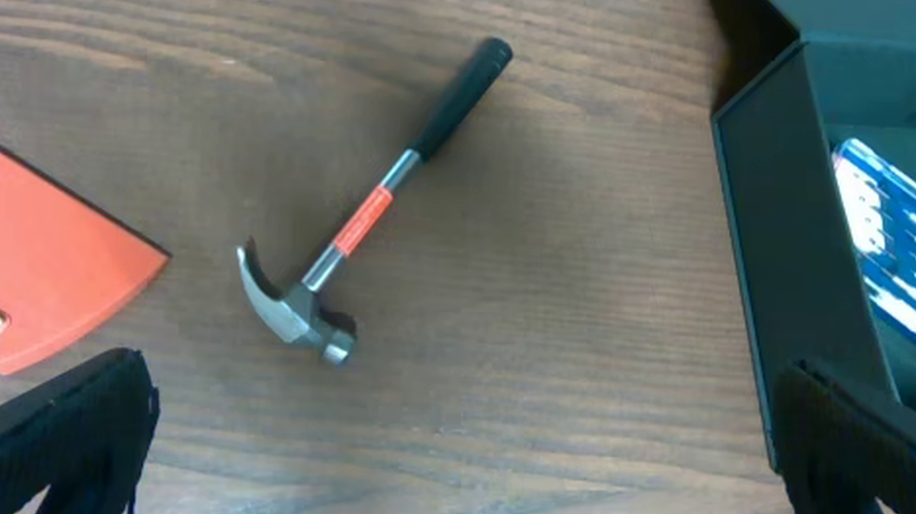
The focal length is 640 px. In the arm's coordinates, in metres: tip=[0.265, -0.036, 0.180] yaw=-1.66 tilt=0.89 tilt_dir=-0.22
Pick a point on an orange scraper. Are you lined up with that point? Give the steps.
Orange scraper: pixel (22, 269)
Going straight down, the gripper lands at: (385, 426)
Error right in the image ≈ -0.153 m
Error up in the image ≈ 0.056 m
Image right, in the arm's axes = (cos(yaw), sin(yaw)) = (cos(-1.66), sin(-1.66)) = (-0.089, -0.996)
Image up, in the arm's axes = (-sin(yaw), cos(yaw)) = (0.996, -0.089)
Move = error right × image right + error up × image up = -0.153 × (-0.089, -0.996) + 0.056 × (0.996, -0.089) = (0.069, 0.147) m
Goal = tip + move = (0.265, -0.036) + (0.069, 0.147) = (0.334, 0.111) m
Distance to move = √(0.069² + 0.147²) = 0.162 m
Lined up (within 0.02 m)? 0.162 ≥ 0.02, so no
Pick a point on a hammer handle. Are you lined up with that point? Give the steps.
Hammer handle: pixel (493, 53)
Going straight down, the gripper lands at: (385, 426)
Error right in the image ≈ 0.045 m
Error up in the image ≈ 0.184 m
Image right, in the arm's axes = (cos(yaw), sin(yaw)) = (cos(-1.66), sin(-1.66)) = (-0.089, -0.996)
Image up, in the arm's axes = (-sin(yaw), cos(yaw)) = (0.996, -0.089)
Move = error right × image right + error up × image up = 0.045 × (-0.089, -0.996) + 0.184 × (0.996, -0.089) = (0.179, -0.061) m
Goal = tip + move = (0.265, -0.036) + (0.179, -0.061) = (0.444, -0.097) m
Distance to move = √(0.179² + (-0.061)²) = 0.189 m
Lined up (within 0.02 m)? 0.189 ≥ 0.02, so no
